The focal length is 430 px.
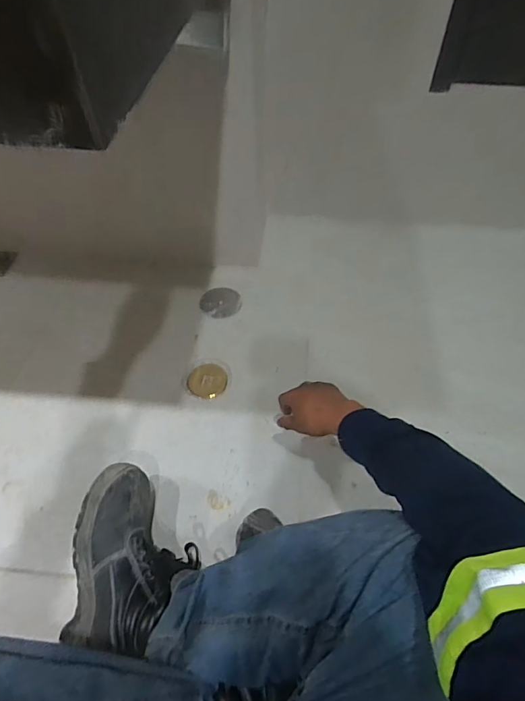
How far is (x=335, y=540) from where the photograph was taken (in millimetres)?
468

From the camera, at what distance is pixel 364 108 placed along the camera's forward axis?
106.2 centimetres

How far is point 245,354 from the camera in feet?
3.08

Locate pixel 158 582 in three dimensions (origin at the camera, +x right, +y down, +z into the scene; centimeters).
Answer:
(-13.4, 29.9, 56.2)

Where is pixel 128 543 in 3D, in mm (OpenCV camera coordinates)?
(-185, 266, 602)

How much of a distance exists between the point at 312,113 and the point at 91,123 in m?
1.05

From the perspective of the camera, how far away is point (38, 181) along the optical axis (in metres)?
1.03

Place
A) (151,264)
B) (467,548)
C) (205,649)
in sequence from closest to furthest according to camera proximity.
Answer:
(467,548)
(205,649)
(151,264)

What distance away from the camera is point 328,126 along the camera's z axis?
3.759ft

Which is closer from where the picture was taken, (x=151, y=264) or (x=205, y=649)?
(x=205, y=649)

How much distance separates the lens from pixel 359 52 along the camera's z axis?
1005 mm

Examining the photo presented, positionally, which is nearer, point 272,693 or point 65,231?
point 272,693

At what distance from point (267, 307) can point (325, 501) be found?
17.99 inches

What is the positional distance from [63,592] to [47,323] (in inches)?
22.71

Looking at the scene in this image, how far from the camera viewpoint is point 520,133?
37.57 inches

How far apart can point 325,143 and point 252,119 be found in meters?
0.42

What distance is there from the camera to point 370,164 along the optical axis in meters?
1.13

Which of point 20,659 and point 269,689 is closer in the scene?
point 20,659

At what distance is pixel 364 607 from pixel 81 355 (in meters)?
0.76

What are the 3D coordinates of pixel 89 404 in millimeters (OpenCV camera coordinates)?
(-341, 106, 864)

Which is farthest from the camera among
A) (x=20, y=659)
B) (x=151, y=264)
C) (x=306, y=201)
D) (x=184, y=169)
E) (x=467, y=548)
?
(x=306, y=201)

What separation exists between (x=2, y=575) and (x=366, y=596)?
0.59 m

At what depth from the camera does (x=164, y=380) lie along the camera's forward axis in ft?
2.96
